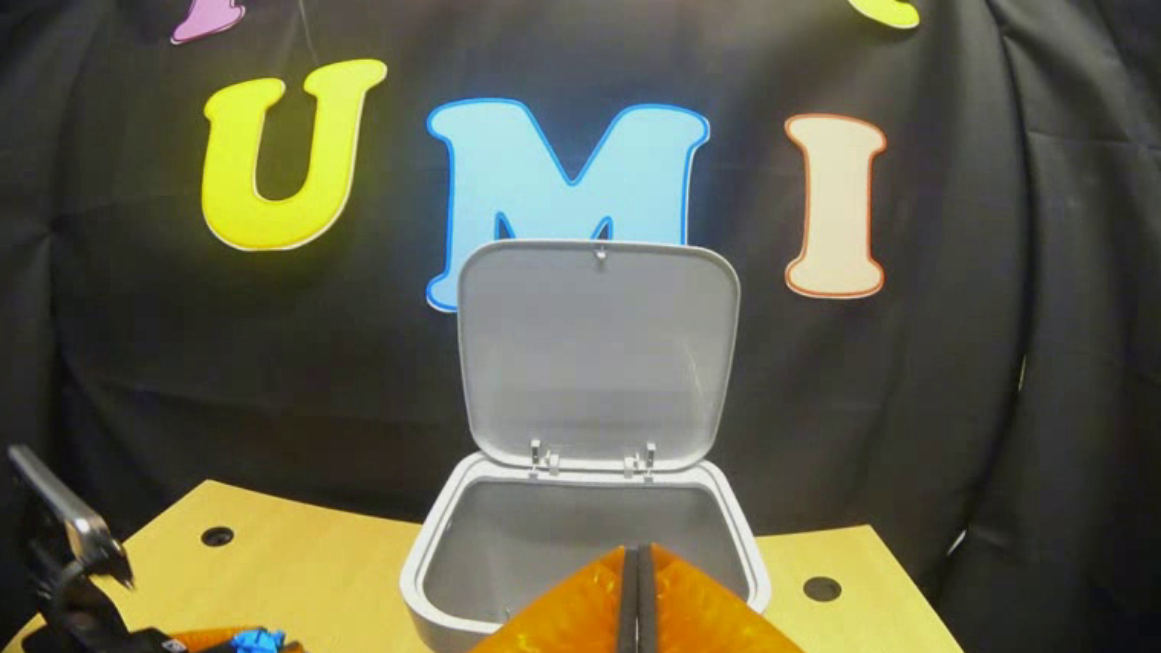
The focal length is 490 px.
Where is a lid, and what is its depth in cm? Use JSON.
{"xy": [597, 320], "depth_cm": 33.7}
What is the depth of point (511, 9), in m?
0.479
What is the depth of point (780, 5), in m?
0.518
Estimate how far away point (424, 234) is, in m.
0.538
